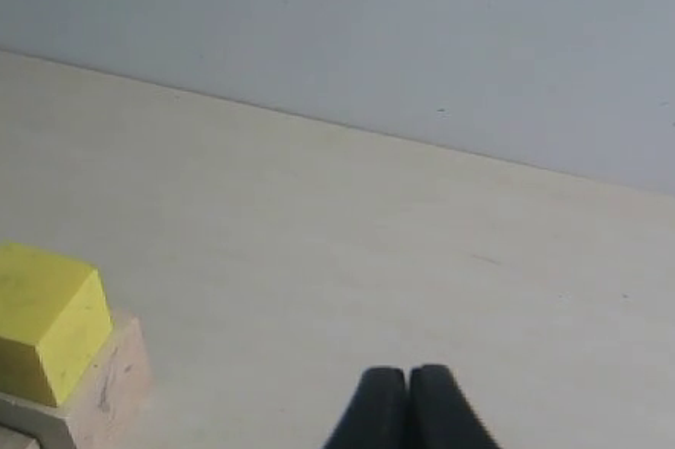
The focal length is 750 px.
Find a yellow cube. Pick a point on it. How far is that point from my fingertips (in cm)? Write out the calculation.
Where the fingertips would meet: pixel (407, 424), depth: about 12.0 cm
Yellow cube: pixel (25, 326), depth: about 40.4 cm
Ahead = object depth - fingertip depth = 40.4 - 12.0 = 28.4 cm
Right of the fingertips: about -19.9 cm
Down from the fingertips: about 2.7 cm
Distance = sqrt(ahead^2 + right^2 + down^2) = sqrt(28.4^2 + (-19.9)^2 + 2.7^2) = 34.8 cm
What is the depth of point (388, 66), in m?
0.718
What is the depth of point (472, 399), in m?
0.552
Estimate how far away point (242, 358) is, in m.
0.563
